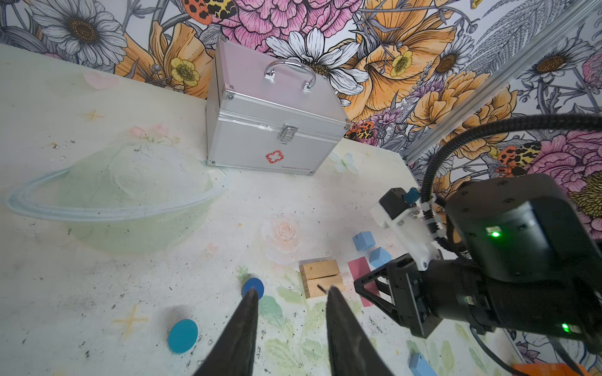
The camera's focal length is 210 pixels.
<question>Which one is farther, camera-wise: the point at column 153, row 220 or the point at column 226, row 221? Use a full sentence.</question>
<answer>Between the point at column 153, row 220 and the point at column 226, row 221, the greater distance from the camera belongs to the point at column 226, row 221.</answer>
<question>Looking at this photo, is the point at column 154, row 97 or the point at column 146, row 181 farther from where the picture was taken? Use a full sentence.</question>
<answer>When the point at column 154, row 97 and the point at column 146, row 181 are compared by camera distance, the farther is the point at column 154, row 97.</answer>
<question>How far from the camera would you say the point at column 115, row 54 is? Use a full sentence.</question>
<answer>From the viewpoint of this photo, the point at column 115, row 54 is 423 millimeters away.</answer>
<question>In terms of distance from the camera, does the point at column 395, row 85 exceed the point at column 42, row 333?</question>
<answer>Yes.</answer>
